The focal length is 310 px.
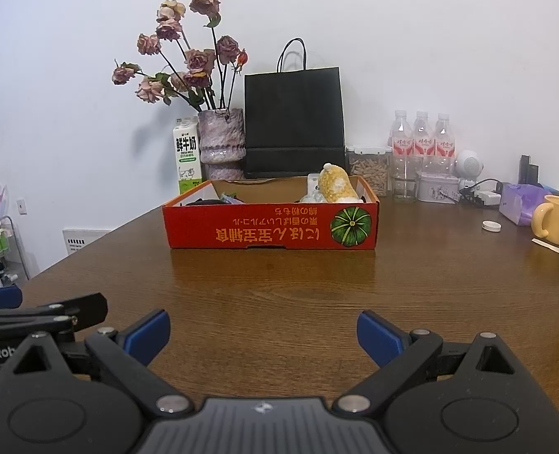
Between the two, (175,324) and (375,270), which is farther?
(375,270)

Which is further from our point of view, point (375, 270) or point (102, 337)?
point (375, 270)

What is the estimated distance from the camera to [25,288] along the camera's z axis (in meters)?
0.359

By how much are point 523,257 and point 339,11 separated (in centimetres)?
76.9

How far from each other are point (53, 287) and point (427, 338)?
0.479m

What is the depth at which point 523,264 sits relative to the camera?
14.08 inches

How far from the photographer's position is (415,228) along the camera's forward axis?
527 mm

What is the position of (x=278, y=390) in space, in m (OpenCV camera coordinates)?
(0.000, 0.122, 0.209)

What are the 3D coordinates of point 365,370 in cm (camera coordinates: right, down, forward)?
(7.0, 11.4, 22.1)

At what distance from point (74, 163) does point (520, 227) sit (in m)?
1.520

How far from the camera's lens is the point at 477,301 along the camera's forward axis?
292 millimetres

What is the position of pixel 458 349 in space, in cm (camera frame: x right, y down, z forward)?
(5.8, 3.8, 8.1)

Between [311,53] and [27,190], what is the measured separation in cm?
151.6

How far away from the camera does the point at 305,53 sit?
781 millimetres

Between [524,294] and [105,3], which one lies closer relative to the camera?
[524,294]

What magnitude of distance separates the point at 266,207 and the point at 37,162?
139.2cm

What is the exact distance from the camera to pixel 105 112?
98.4 centimetres

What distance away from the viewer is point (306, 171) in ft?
2.558

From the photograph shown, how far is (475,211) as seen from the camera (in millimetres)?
618

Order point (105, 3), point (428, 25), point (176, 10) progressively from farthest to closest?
1. point (105, 3)
2. point (428, 25)
3. point (176, 10)

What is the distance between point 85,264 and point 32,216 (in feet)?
4.252

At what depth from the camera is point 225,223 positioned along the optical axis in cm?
45.8

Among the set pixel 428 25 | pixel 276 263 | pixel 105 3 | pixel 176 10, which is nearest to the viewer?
pixel 276 263
